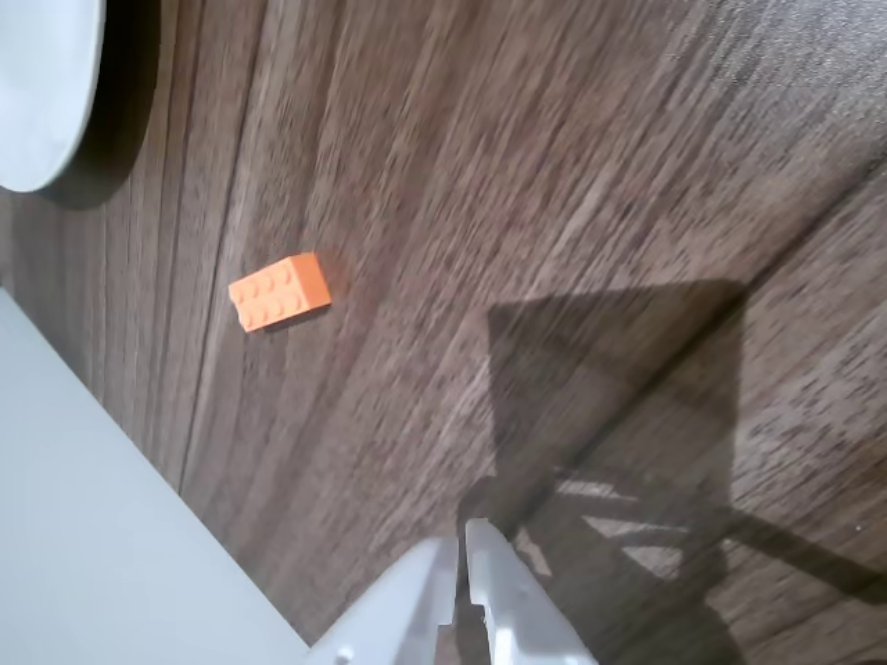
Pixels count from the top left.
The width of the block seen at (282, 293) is 2 cm.
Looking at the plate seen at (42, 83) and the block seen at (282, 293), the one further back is the plate.
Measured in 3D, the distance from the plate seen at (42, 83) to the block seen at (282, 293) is 17 cm.
